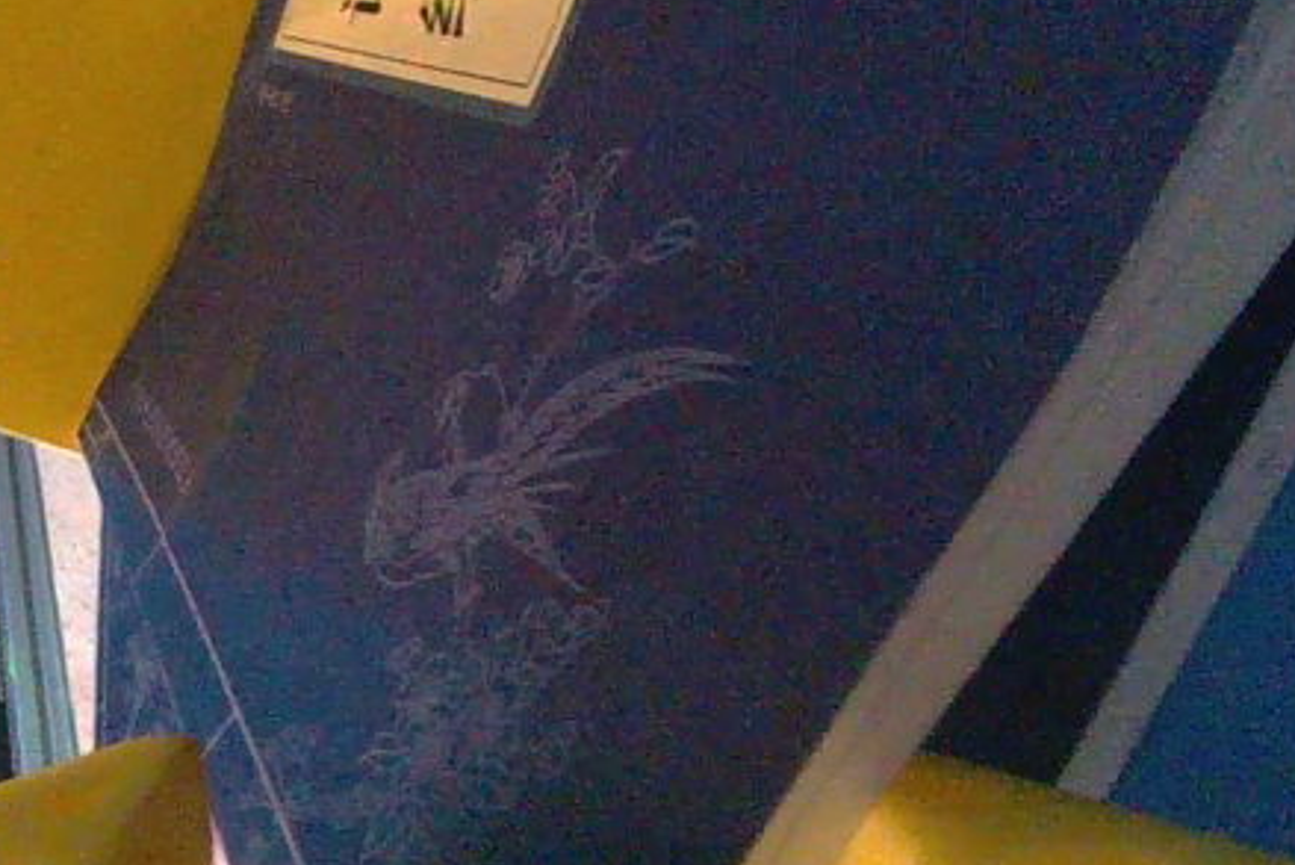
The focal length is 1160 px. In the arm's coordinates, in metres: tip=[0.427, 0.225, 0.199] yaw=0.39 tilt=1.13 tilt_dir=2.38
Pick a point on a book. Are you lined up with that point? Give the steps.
Book: pixel (780, 119)
Going straight down, the gripper lands at: (511, 797)
Error right in the picture ≈ 0.035 m
Error up in the picture ≈ 0.047 m
Picture right, in the arm's axes = (cos(yaw), sin(yaw)) = (cos(0.39), sin(0.39)) = (0.925, 0.380)
Picture up, in the arm's axes = (-sin(yaw), cos(yaw)) = (-0.380, 0.925)
Move = error right × picture right + error up × picture up = 0.035 × (0.925, 0.380) + 0.047 × (-0.380, 0.925) = (0.015, 0.057) m
Target = tip + move = (0.427, 0.225) + (0.015, 0.057) = (0.442, 0.282) m
Distance to move = √(0.015² + 0.057²) = 0.059 m
Lined up (within 0.02 m)? 0.059 ≥ 0.02, so no
